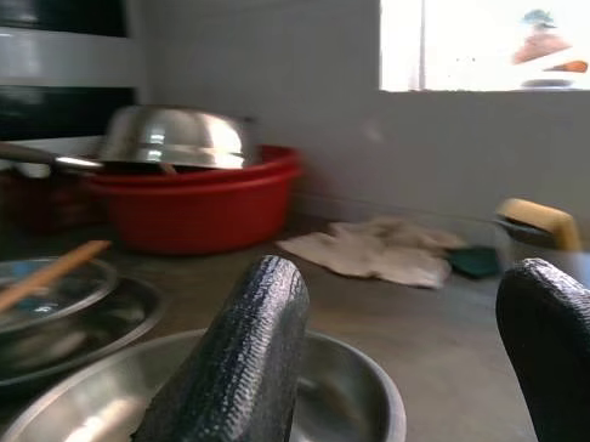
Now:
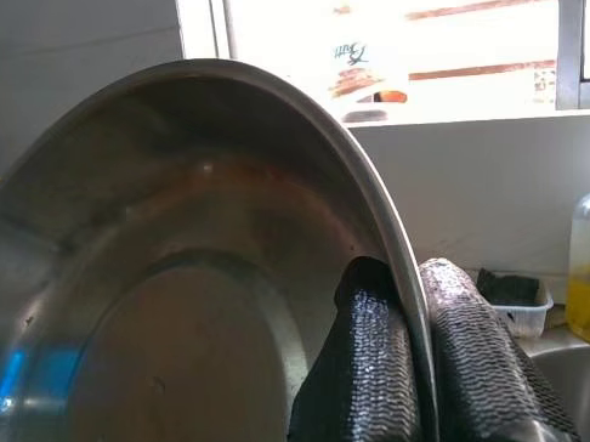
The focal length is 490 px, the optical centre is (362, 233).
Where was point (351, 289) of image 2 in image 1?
on the gripper
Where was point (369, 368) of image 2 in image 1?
moved
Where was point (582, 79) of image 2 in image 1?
out of view
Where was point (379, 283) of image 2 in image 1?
on the gripper
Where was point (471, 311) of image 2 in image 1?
on the gripper
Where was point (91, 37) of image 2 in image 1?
out of view
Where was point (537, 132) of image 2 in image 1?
out of view
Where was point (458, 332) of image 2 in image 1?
on the gripper
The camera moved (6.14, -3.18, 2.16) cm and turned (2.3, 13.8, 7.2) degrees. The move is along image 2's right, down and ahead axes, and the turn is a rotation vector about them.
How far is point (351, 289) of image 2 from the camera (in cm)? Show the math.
In image 1: it moves with the camera, so can't triangulate
Estimated depth ≈ 7.9 cm
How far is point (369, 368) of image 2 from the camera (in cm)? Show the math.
In image 1: it moved, so can't triangulate
Estimated depth ≈ 6.2 cm
